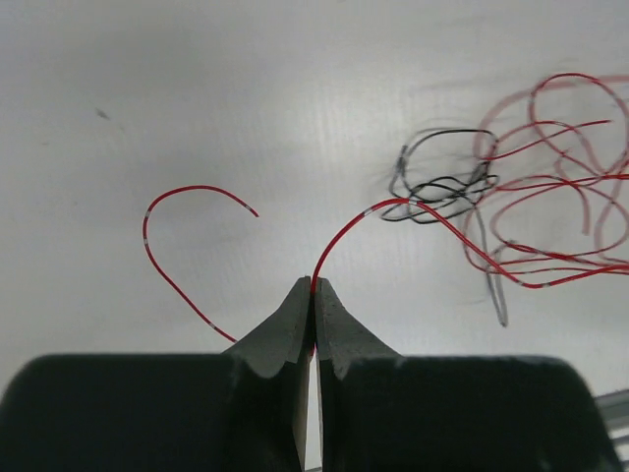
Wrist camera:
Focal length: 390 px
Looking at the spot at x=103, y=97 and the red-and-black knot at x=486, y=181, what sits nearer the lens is the spot at x=103, y=97.
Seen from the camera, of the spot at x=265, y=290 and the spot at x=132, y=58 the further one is the spot at x=265, y=290.
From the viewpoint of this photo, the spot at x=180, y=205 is 0.214 m away.
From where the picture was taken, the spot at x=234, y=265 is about 0.230 m away.
